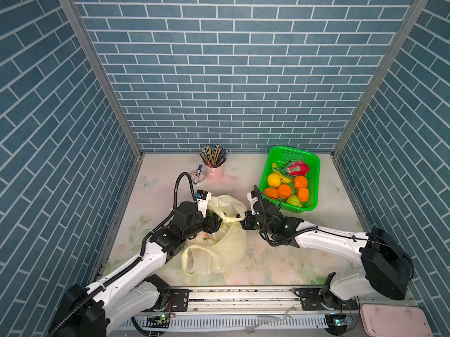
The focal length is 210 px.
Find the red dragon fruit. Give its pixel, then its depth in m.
(295, 167), 1.065 m
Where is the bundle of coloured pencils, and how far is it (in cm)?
(214, 156), 105.6 cm
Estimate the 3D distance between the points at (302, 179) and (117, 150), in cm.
94.9
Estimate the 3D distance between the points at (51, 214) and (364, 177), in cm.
128.6
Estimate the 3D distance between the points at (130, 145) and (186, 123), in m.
0.366
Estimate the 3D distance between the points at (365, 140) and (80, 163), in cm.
125.7
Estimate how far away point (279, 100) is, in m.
1.000
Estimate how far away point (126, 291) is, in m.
0.467
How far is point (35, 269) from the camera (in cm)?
59.6
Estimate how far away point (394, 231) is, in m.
0.839
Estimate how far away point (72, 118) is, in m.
0.740
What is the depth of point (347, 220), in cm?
96.5
